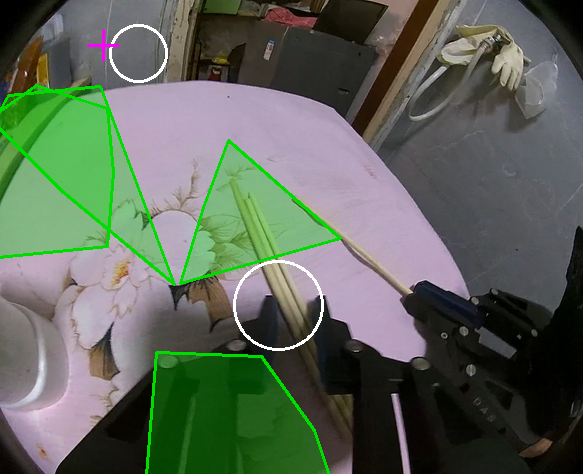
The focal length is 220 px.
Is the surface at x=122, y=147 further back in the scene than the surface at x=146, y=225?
Yes

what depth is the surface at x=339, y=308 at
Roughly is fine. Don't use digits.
Thirteen centimetres

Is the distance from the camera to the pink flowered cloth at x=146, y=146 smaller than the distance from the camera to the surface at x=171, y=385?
No

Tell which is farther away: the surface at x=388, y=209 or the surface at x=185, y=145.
The surface at x=388, y=209

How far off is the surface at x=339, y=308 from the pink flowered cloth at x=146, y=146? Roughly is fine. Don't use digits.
Twenty centimetres

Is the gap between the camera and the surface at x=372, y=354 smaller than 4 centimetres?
No

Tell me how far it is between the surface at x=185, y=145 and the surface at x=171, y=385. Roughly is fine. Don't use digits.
Eighteen centimetres

